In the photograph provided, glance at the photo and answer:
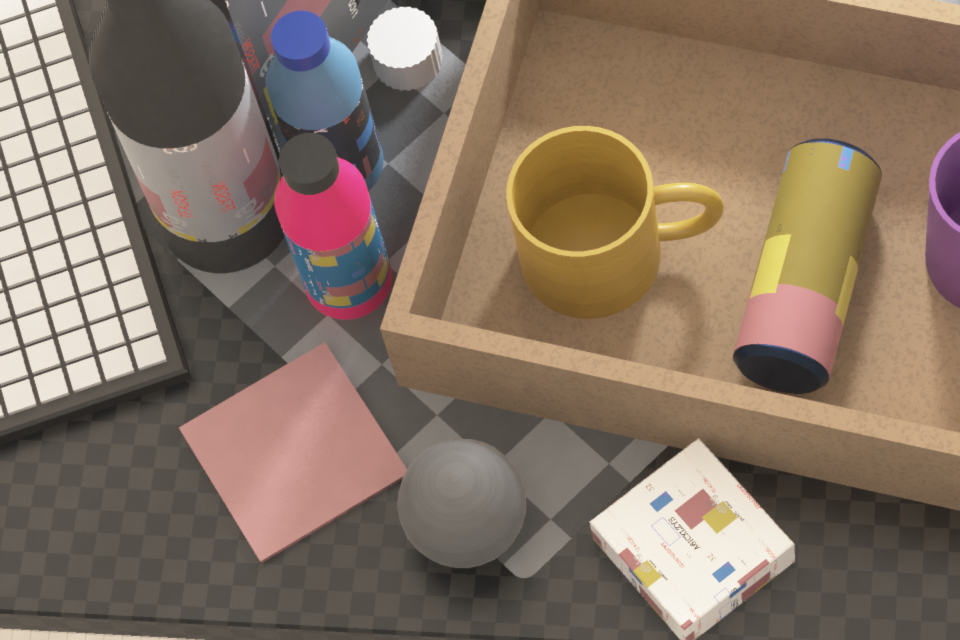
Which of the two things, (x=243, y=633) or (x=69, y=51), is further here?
(x=69, y=51)

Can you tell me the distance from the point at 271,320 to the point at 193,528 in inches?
5.10

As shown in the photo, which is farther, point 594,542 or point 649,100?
point 649,100

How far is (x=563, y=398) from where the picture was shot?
1.626m

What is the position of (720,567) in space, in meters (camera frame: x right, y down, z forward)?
(0.126, 0.129, 1.584)

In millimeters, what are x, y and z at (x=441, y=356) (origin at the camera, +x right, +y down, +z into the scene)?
(-21, 20, 1620)

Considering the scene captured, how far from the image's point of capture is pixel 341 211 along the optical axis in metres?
1.599

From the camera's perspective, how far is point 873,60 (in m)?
1.711

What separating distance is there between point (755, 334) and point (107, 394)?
0.361 metres

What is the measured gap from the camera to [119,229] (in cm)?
171.9

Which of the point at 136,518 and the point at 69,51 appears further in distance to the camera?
the point at 69,51

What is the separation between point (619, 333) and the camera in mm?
1673

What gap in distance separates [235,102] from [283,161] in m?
0.041

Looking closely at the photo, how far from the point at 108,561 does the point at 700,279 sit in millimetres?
361

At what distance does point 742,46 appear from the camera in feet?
5.702

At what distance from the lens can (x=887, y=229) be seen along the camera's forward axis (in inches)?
66.23

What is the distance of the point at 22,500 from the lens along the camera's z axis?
1.673m

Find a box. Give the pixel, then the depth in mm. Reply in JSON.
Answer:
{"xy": [692, 541], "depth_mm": 1591}

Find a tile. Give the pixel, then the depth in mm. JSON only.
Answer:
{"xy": [293, 452], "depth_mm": 1664}
